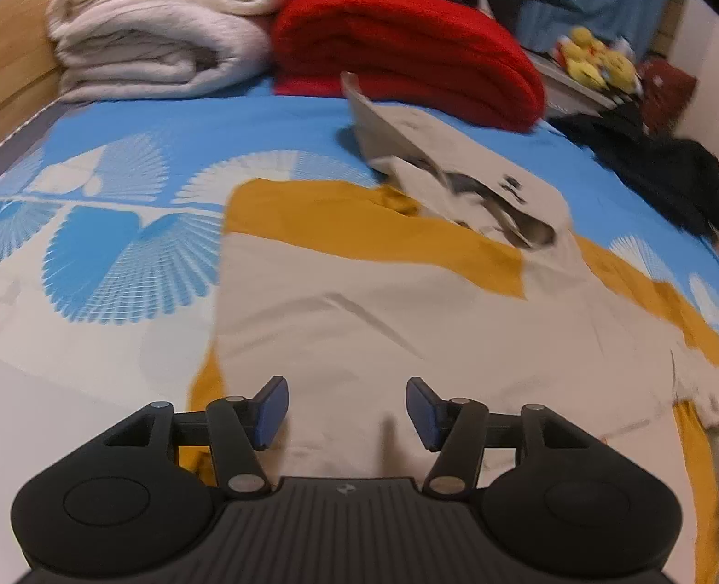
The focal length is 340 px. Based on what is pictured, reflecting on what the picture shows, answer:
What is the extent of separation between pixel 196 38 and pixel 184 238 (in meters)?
0.448

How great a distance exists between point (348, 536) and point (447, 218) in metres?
0.330

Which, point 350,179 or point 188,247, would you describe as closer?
point 188,247

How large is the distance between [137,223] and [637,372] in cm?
60.0

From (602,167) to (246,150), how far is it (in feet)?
2.850

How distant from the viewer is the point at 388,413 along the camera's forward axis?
22.1 centimetres

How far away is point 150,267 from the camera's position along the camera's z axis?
290 millimetres

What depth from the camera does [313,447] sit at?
7.81 inches

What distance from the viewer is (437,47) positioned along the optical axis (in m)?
0.500

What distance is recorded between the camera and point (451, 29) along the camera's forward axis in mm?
463

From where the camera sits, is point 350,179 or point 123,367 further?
point 350,179

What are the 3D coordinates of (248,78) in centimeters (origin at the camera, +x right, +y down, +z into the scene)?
(-22.6, -44.6, 58.7)

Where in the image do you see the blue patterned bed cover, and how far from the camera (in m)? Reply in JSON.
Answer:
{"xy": [290, 123], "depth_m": 0.514}

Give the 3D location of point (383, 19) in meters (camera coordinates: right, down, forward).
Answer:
(0.046, -0.477, 0.458)

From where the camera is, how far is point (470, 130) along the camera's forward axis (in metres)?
0.609

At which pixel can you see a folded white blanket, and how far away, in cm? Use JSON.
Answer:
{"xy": [152, 44], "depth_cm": 46.6}

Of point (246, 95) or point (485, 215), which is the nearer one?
point (485, 215)

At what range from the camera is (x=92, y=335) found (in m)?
0.234

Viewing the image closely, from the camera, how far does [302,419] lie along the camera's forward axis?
207mm
